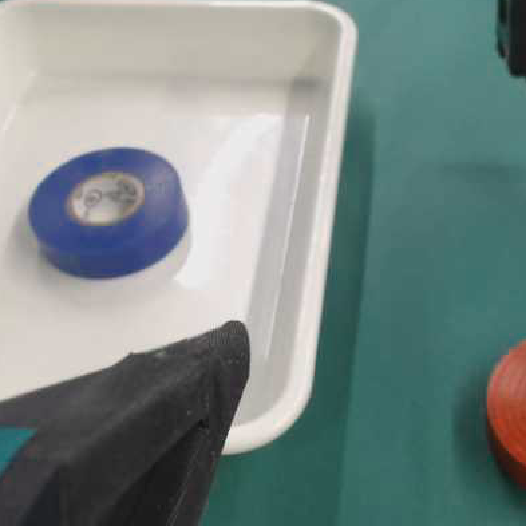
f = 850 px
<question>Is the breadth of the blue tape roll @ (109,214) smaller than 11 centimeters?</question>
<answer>yes</answer>
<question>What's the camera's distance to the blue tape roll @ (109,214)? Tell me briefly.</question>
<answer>Somewhere near 43.5 centimeters.</answer>
